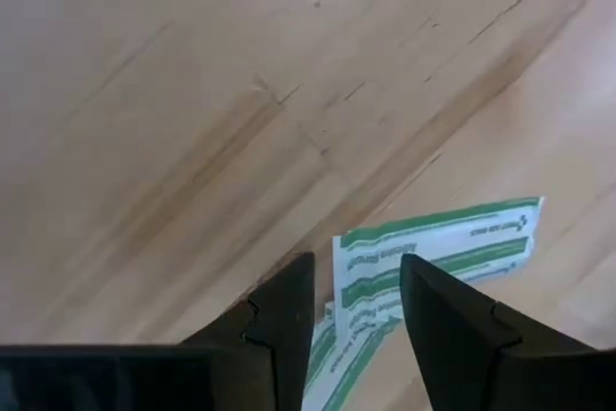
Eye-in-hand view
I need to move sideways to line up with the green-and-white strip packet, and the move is 4.2 cm to the right.
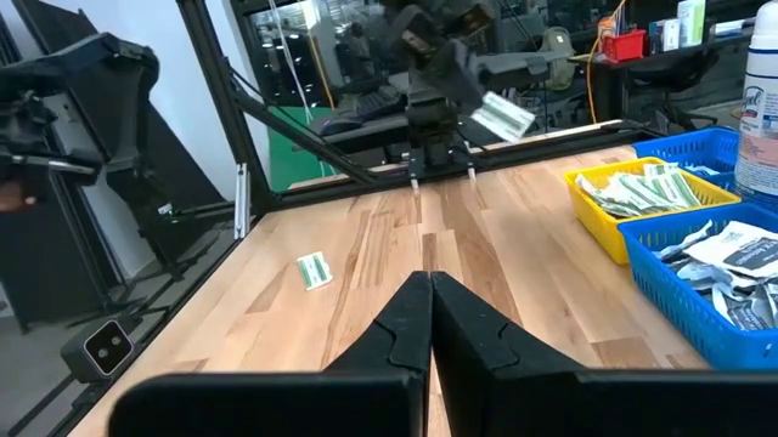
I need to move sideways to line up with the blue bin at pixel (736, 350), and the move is 18.9 cm to the right.
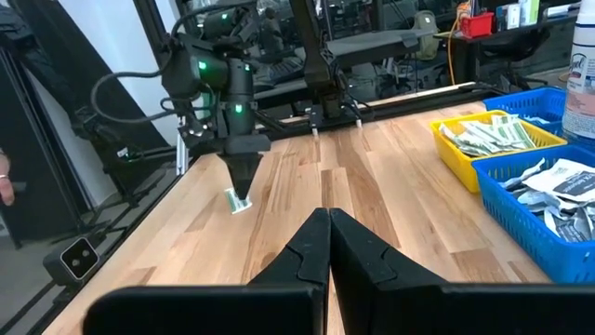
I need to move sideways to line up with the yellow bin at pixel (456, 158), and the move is 19.2 cm to the right.
